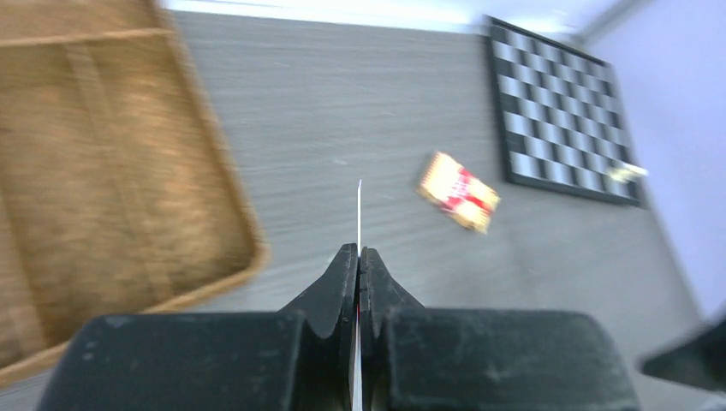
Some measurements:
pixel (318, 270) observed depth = 40.9 centimeters.
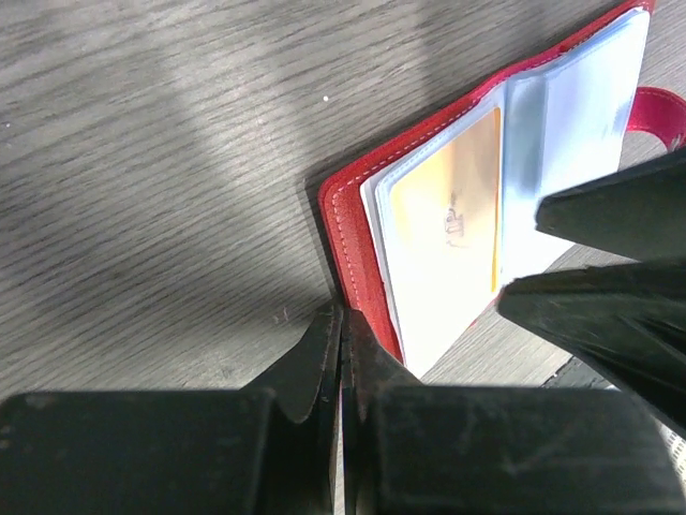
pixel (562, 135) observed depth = 17.0 centimeters.
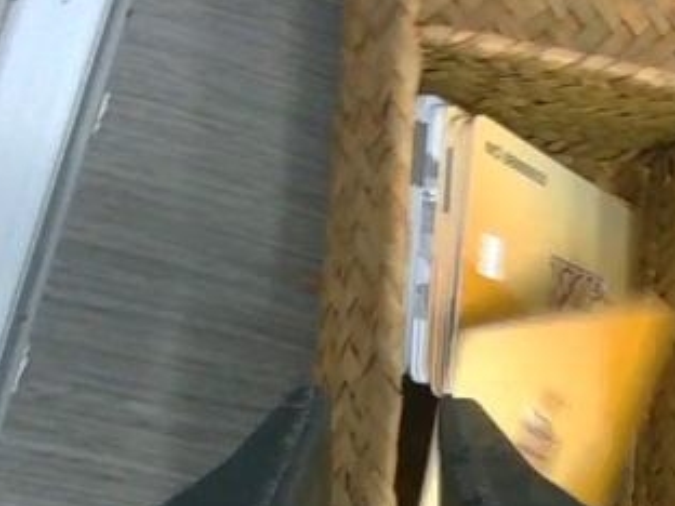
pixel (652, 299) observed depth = 23.1 centimeters.
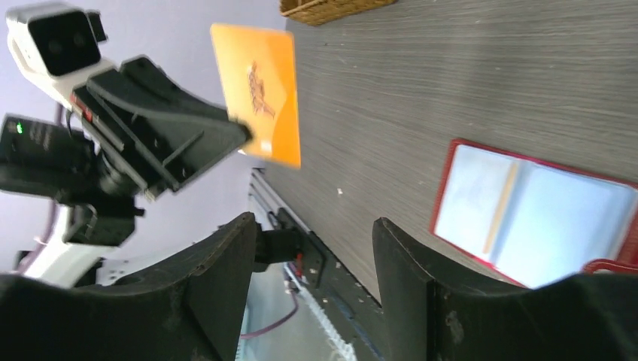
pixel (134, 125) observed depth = 23.9 centimeters.
